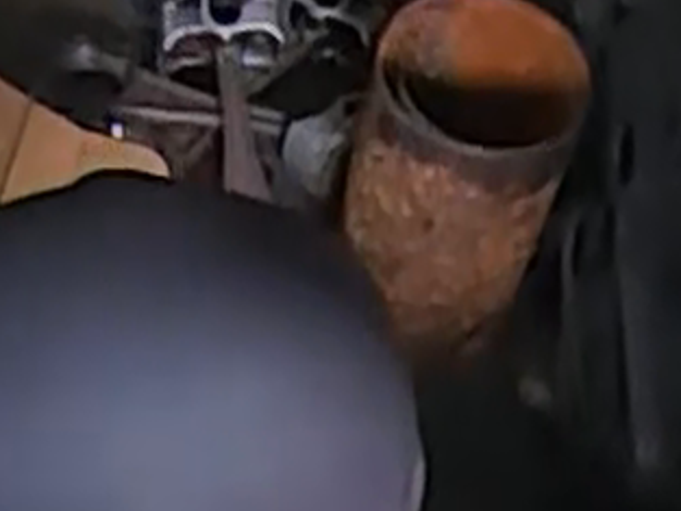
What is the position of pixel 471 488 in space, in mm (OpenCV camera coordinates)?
(63, 113, 859)

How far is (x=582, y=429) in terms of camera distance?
0.766 metres

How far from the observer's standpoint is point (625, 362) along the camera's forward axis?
73.6 cm

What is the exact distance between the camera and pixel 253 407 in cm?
35.8

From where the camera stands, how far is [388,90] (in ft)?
2.516

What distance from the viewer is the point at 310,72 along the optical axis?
0.963 metres

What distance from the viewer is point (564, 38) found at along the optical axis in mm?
815

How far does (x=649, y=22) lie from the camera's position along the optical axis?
707mm

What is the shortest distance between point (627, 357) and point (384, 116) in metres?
0.147

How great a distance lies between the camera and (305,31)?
960 millimetres

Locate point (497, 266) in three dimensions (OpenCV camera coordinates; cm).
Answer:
(7.3, 0.5, 81.8)

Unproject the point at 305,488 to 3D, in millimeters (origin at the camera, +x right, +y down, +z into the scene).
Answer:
(-7, 48, 363)

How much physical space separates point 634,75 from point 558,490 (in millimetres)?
235

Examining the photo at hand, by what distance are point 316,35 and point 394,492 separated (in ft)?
1.957

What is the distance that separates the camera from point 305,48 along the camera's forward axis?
3.146ft

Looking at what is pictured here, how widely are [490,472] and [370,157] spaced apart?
7.20 inches
